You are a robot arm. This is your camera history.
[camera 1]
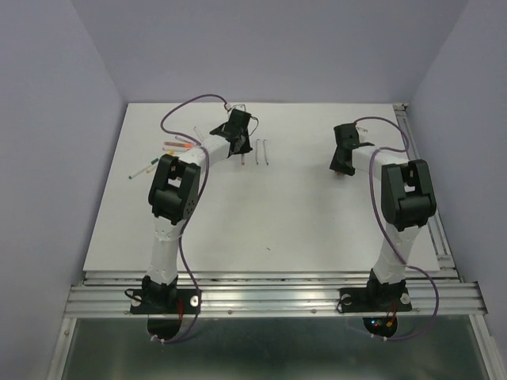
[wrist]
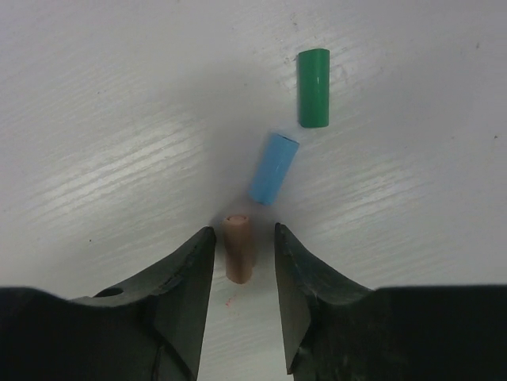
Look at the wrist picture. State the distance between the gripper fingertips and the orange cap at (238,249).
0.8 cm

